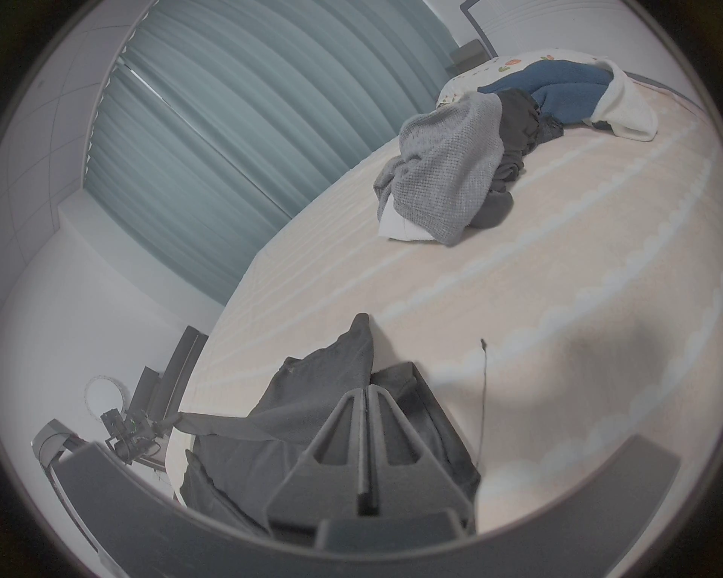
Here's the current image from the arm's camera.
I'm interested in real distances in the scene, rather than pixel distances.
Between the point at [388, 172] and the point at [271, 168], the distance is 130.7 cm.
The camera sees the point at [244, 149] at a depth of 105.3 cm.
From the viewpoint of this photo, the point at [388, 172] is 28.6 cm away.
